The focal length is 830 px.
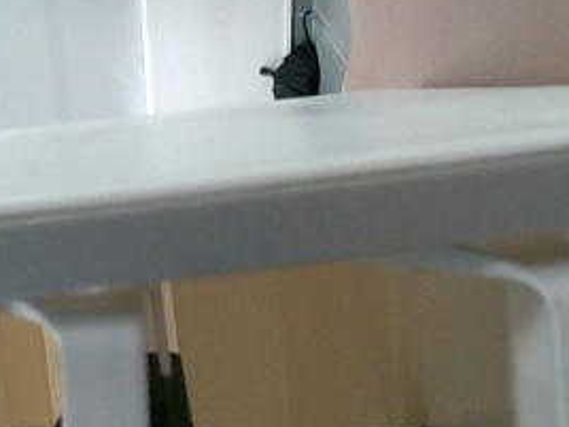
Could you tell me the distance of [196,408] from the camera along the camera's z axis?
0.20 metres

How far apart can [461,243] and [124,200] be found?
48 millimetres

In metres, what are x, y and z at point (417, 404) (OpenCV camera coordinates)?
(0.031, 0.046, 0.212)

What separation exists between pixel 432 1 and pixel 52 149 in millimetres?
263

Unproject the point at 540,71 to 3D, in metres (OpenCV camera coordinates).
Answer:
(0.096, -0.055, 0.321)

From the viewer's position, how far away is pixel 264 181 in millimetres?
107

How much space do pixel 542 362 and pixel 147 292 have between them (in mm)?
57

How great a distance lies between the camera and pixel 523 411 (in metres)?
0.14

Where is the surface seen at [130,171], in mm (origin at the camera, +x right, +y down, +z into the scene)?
(-25, -7, 131)

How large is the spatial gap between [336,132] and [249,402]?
7.4 cm

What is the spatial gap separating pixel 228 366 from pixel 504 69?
0.21m

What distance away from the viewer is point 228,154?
14.8 centimetres

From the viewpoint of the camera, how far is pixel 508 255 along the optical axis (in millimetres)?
119

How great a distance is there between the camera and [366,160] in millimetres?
110

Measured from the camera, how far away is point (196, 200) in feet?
0.34

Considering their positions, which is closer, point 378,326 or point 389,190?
point 389,190

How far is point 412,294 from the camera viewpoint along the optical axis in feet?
0.65

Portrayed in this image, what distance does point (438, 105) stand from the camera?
0.27m

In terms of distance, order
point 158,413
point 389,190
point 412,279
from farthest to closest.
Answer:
point 412,279 > point 158,413 > point 389,190

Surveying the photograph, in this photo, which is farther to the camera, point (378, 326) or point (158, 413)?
point (378, 326)

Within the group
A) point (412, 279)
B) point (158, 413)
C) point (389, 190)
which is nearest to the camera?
point (389, 190)
